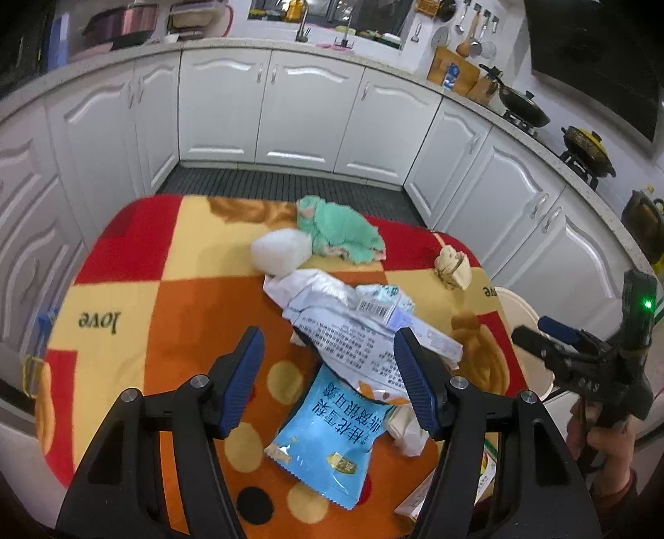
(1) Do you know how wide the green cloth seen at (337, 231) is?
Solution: 56 mm
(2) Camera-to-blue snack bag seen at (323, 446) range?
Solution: 151 mm
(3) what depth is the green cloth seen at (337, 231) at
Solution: 267 mm
